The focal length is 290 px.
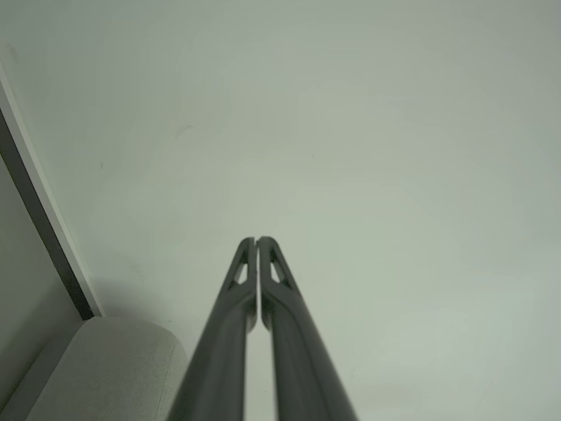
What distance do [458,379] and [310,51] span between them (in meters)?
1.099

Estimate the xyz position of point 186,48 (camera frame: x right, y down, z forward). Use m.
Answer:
(-0.143, -0.246, 0.413)

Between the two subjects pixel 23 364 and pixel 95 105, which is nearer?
pixel 95 105

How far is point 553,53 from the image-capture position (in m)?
0.448

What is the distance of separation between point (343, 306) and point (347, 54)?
589mm

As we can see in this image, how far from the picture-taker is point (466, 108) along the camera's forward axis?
0.496 m

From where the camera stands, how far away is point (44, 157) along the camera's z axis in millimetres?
492

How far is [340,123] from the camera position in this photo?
0.500 metres

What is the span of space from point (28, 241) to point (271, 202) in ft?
1.695

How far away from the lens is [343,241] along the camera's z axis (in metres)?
0.652

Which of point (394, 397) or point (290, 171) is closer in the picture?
point (290, 171)

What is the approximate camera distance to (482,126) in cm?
51.3

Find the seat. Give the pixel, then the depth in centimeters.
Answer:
[109, 368], 51.1 centimeters

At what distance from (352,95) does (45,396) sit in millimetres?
732

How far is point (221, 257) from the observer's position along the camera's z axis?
663 mm

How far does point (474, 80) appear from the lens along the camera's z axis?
471 millimetres

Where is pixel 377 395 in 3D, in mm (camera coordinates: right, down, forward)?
(342, 663, 1077)

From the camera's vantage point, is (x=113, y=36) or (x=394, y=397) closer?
(x=113, y=36)
